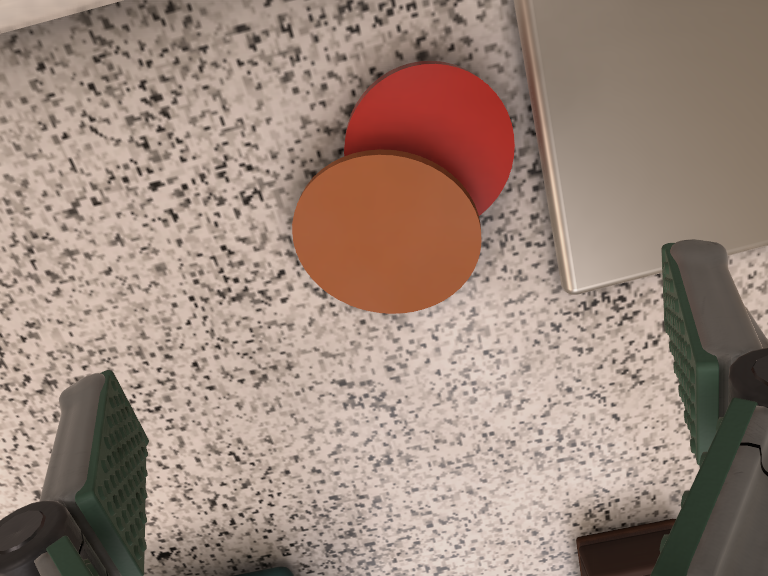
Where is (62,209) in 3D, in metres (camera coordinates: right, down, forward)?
(-0.121, -0.029, 0.229)

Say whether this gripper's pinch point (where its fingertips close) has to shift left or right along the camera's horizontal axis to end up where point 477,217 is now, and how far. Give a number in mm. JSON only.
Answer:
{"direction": "right", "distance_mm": 32}

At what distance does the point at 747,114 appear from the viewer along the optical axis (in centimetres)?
21.2

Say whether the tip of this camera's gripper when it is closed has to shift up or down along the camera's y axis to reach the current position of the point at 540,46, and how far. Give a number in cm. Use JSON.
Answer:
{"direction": "up", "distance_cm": 9.5}

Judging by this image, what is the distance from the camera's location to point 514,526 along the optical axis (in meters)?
0.310

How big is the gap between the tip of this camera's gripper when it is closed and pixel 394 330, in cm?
10.0

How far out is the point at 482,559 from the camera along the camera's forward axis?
0.320 metres

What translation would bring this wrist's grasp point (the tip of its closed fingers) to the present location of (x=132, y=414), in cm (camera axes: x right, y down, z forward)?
(-6.7, 1.8, 0.3)

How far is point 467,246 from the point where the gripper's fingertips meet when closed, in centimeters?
7.8

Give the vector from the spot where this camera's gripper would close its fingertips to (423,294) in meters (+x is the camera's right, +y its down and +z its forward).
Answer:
(0.014, -0.013, 0.082)

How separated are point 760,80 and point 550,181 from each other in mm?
76

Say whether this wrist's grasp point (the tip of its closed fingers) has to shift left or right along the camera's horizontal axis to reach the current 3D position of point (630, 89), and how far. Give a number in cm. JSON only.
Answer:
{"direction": "right", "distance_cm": 8.3}

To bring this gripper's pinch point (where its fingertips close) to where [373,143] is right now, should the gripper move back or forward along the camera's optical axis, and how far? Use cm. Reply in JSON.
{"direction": "forward", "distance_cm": 5.3}

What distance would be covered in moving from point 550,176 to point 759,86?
7.5 cm

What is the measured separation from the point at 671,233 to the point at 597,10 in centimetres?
8.7

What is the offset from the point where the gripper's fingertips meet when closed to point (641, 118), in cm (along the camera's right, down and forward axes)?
(8.8, -7.4, 5.4)

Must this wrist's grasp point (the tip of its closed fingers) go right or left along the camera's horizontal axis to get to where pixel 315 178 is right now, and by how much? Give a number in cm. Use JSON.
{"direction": "left", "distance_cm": 2.5}

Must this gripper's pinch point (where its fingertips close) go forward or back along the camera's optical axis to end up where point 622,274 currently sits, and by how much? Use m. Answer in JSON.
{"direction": "forward", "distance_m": 0.080}

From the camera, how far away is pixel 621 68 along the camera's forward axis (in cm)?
20.4

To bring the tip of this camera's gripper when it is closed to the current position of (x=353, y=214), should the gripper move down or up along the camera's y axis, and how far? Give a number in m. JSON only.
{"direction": "up", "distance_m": 0.042}
